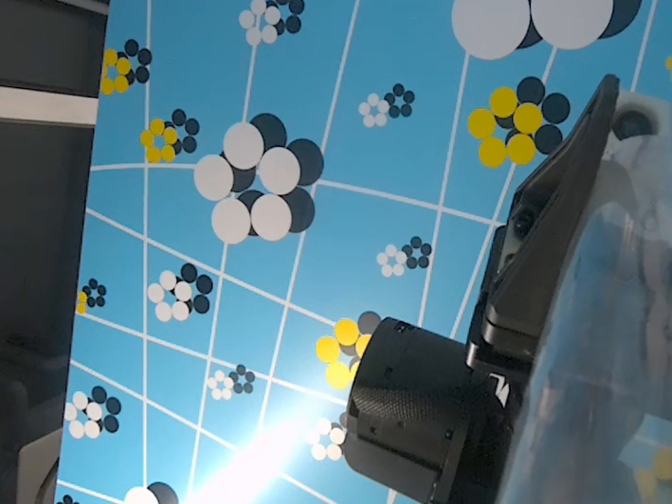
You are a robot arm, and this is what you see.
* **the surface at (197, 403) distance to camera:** 0.816 metres.
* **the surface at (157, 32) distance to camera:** 0.755 metres.
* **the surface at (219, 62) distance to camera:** 0.730 metres.
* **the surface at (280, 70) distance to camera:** 0.702 metres.
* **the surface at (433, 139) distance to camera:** 0.645 metres.
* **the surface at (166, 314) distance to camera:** 0.814 metres.
